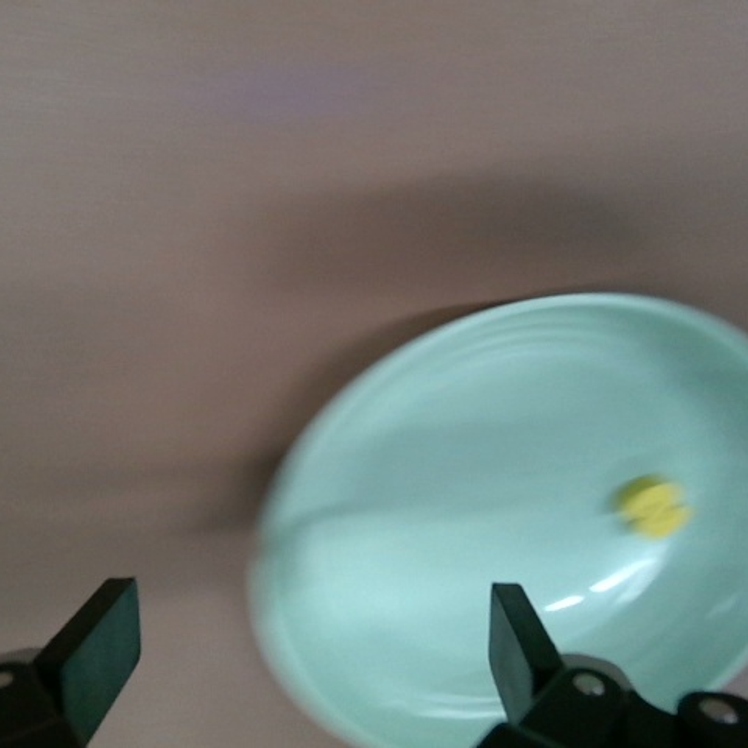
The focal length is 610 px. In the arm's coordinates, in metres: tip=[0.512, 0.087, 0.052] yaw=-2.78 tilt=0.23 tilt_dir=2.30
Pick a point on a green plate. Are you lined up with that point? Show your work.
Green plate: at (480, 468)
Where the gripper would land: (314, 507)
Offset right in the picture ≈ 0.060 m
Offset up in the picture ≈ 0.006 m
Picture right, in the arm's axes = (cos(yaw), sin(yaw)) = (cos(-2.78), sin(-2.78)) = (-0.935, -0.354)
Picture up, in the arm's axes = (-sin(yaw), cos(yaw)) = (0.354, -0.935)
Move = offset right · picture right + offset up · picture up = 0.060 · (-0.935, -0.354) + 0.006 · (0.354, -0.935) = (-0.054, -0.027) m
New position = tip + move = (0.512, 0.087) + (-0.054, -0.027) = (0.458, 0.060) m
Length of the move = √((-0.054)² + (-0.027)²) = 0.060 m
Lined up (within 0.02 m)? 0.060 ≥ 0.02, so no
